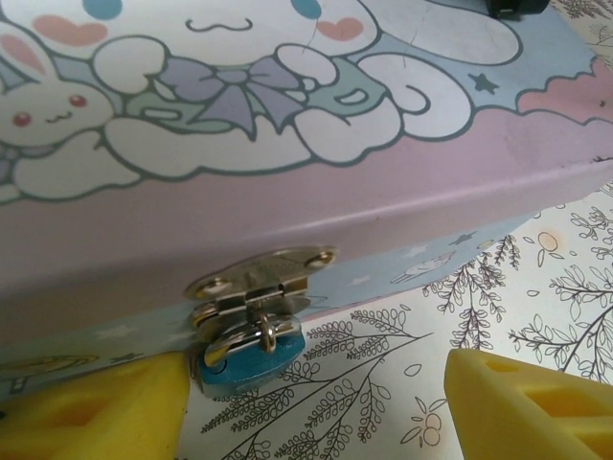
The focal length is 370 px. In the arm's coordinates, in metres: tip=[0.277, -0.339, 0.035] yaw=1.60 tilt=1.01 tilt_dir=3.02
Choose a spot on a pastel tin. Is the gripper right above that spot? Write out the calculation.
Pastel tin: at (288, 126)
Spot straight below the gripper: (302, 379)
Offset right in the picture ≈ -0.016 m
Offset up in the picture ≈ 0.024 m
Picture right, in the arm's axes = (cos(yaw), sin(yaw)) = (cos(1.60), sin(1.60)) = (-0.029, 1.000)
Picture up, in the arm's axes = (-sin(yaw), cos(yaw)) = (-1.000, -0.029)
Move = offset right × picture right + offset up × picture up = -0.016 × (-0.029, 1.000) + 0.024 × (-1.000, -0.029) = (-0.024, -0.017) m
New position = tip + move = (0.277, -0.339) + (-0.024, -0.017) = (0.253, -0.356) m
Distance to move = √((-0.024)² + (-0.017)²) = 0.029 m
Lined up (within 0.02 m)? 0.029 ≥ 0.02, so no
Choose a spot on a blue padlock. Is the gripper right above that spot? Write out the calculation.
Blue padlock: at (251, 359)
Spot straight below the gripper: (302, 379)
Offset right in the picture ≈ -0.016 m
Offset up in the picture ≈ 0.000 m
Picture right, in the arm's axes = (cos(yaw), sin(yaw)) = (cos(1.60), sin(1.60)) = (-0.029, 1.000)
Picture up, in the arm's axes = (-sin(yaw), cos(yaw)) = (-1.000, -0.029)
Move = offset right × picture right + offset up × picture up = -0.016 × (-0.029, 1.000) + 0.000 × (-1.000, -0.029) = (0.000, -0.016) m
New position = tip + move = (0.277, -0.339) + (0.000, -0.016) = (0.277, -0.355) m
Distance to move = √(0.000² + (-0.016)²) = 0.016 m
Lined up (within 0.02 m)? 0.016 < 0.02, so yes
